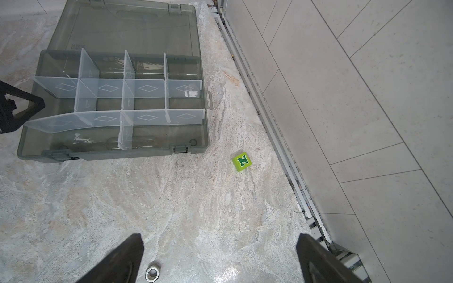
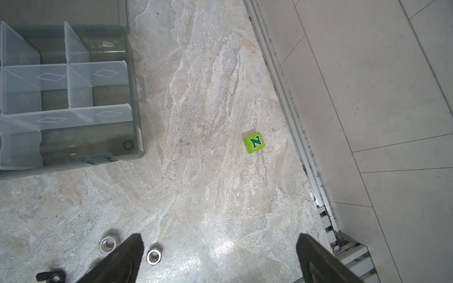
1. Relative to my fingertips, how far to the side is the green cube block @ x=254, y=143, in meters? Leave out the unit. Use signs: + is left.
-0.07
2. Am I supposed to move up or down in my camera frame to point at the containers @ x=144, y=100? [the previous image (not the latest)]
up
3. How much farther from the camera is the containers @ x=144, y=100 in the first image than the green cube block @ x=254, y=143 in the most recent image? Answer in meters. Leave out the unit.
0.06
